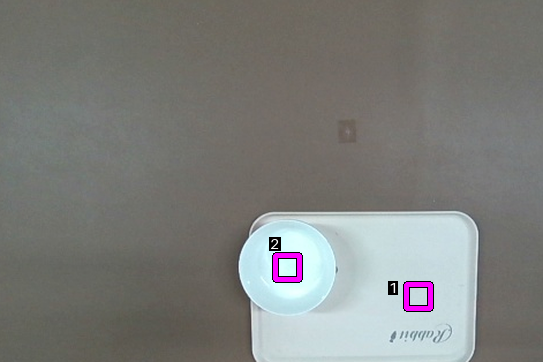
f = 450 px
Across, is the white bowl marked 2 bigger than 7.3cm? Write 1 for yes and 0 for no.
1
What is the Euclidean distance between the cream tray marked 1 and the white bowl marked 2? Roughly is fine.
18cm
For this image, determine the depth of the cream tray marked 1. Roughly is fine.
61cm
